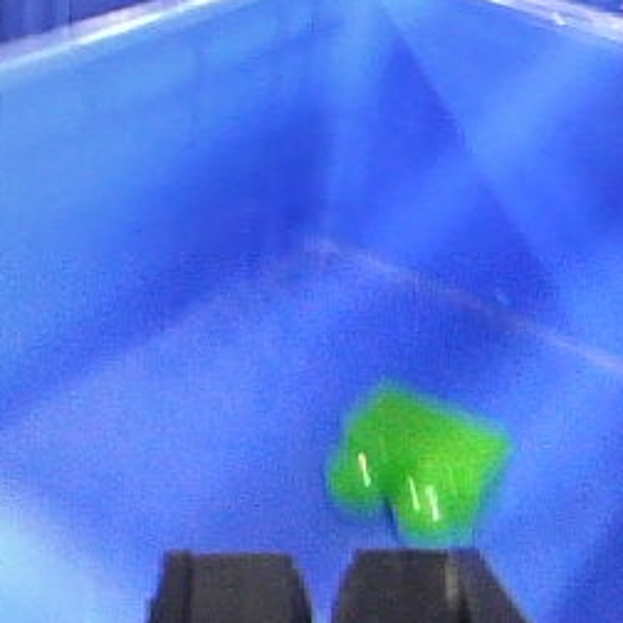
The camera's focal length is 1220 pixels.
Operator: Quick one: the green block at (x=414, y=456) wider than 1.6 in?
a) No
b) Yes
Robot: b) Yes
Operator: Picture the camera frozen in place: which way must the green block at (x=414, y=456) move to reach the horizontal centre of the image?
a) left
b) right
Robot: a) left
